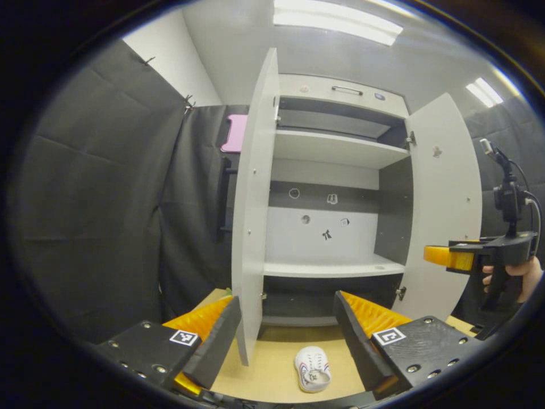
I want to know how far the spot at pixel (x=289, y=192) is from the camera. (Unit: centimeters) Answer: ~73.3 cm
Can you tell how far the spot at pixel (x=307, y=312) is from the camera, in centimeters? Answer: ~51.5 cm
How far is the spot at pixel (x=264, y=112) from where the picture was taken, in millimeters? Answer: ~289 mm
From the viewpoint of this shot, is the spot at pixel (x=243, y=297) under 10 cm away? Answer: no
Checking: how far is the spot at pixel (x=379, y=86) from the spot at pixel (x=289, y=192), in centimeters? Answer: ~68.5 cm
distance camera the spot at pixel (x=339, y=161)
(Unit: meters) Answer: ~0.694 m
